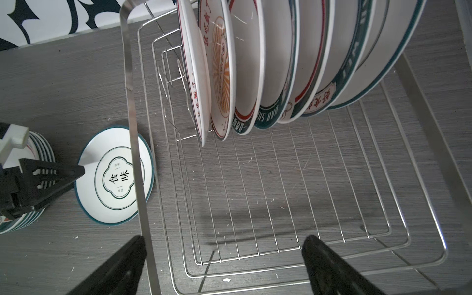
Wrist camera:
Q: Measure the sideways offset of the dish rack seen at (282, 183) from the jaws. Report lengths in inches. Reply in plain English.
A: Seen from the wrist camera, the dish rack is offset from the fingertips by 3.8 inches to the right.
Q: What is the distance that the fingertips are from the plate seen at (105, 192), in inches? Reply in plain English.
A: The Euclidean distance from the gripper fingertips to the plate seen at (105, 192) is 13.6 inches.
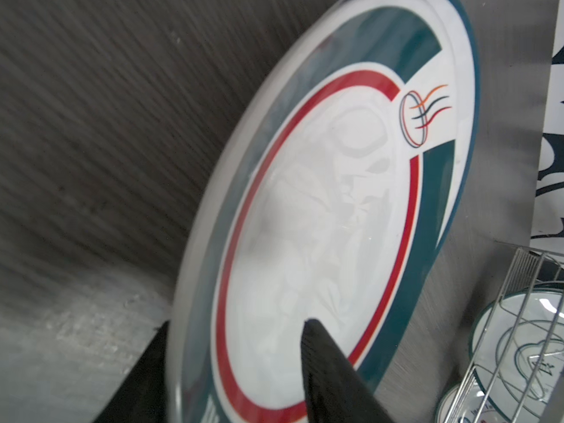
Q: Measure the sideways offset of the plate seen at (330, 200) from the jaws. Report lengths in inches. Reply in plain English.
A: Seen from the wrist camera, the plate seen at (330, 200) is offset from the fingertips by 1.8 inches to the right.
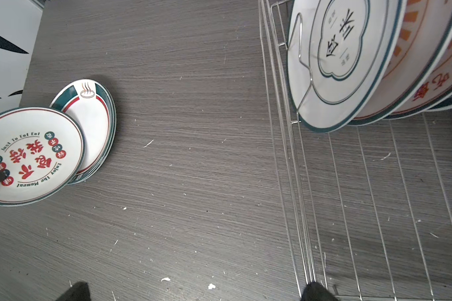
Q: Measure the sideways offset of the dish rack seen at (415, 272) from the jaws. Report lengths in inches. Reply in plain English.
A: Seen from the wrist camera, the dish rack is offset from the fingertips by 9.3 inches to the right.
